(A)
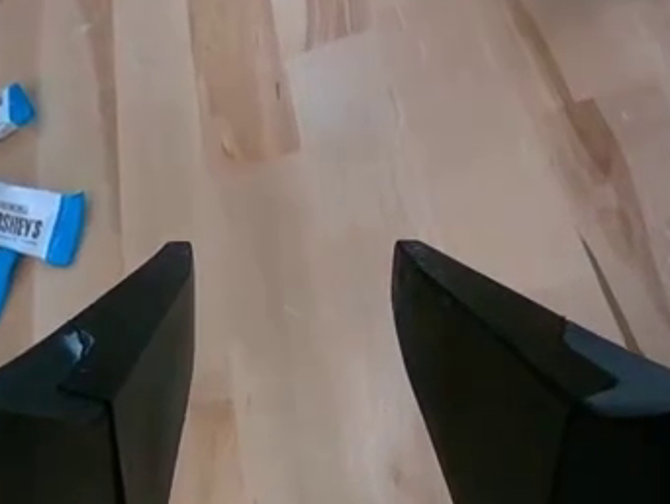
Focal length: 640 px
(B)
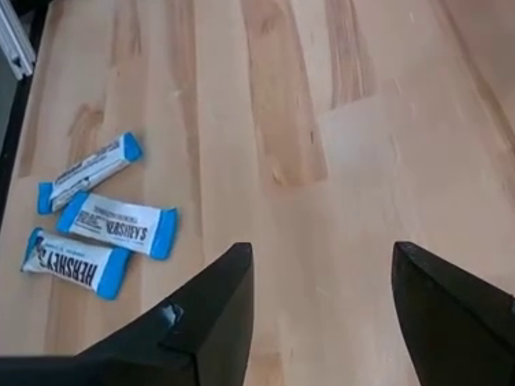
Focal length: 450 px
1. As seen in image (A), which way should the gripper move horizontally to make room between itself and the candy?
right
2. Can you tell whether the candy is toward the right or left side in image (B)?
left
